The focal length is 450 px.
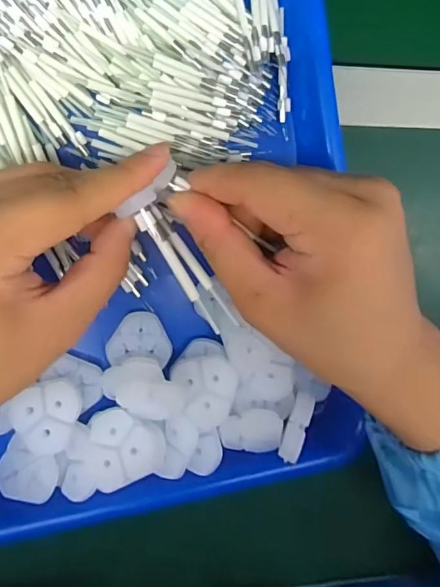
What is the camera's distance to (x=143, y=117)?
241 millimetres

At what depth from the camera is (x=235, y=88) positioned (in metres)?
0.244

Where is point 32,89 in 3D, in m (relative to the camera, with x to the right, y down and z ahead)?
(-0.107, -0.115, 0.224)

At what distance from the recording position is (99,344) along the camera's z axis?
0.945 feet

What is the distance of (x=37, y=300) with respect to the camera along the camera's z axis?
181 millimetres

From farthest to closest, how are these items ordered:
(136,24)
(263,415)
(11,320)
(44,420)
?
1. (263,415)
2. (44,420)
3. (136,24)
4. (11,320)

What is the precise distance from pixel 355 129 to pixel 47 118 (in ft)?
0.721

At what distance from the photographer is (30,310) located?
0.180 metres

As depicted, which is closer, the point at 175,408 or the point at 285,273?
the point at 285,273

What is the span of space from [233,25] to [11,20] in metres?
0.130

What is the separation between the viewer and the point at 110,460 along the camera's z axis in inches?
10.48

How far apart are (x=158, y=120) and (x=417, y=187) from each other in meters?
0.198

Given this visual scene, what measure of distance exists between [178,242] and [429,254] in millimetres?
206

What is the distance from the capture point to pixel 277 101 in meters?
0.270

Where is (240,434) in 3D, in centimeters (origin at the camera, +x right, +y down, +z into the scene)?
(0.9, 7.3, 29.3)

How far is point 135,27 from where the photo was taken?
0.227 m

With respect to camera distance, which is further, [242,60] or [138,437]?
[138,437]

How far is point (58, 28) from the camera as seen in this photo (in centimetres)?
21.1

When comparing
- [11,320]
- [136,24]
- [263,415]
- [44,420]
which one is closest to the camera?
[11,320]

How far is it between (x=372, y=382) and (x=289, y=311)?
0.148 feet

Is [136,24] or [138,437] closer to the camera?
[136,24]

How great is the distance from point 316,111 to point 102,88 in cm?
13.1

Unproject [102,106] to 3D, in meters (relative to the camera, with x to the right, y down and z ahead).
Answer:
(-0.069, -0.110, 0.240)
